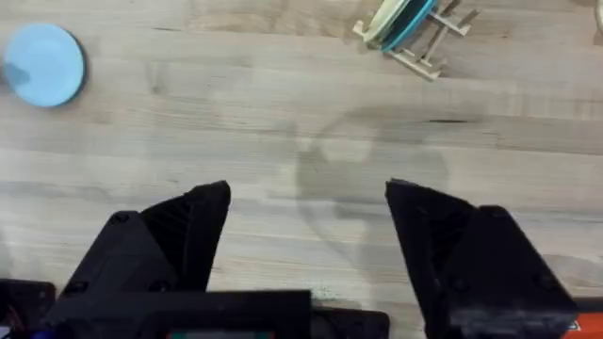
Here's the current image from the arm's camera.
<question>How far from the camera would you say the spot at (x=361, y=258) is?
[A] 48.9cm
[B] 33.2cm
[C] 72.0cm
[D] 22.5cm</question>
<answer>A</answer>
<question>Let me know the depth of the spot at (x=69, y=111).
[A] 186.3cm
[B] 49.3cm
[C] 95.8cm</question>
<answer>B</answer>
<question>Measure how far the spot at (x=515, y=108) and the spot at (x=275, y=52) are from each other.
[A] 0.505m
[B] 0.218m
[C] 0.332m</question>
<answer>C</answer>
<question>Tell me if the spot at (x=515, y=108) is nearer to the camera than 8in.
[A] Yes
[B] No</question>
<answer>B</answer>
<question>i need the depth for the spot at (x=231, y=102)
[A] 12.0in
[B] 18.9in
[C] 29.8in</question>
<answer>B</answer>
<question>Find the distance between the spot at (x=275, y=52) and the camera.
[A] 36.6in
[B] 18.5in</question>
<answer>B</answer>
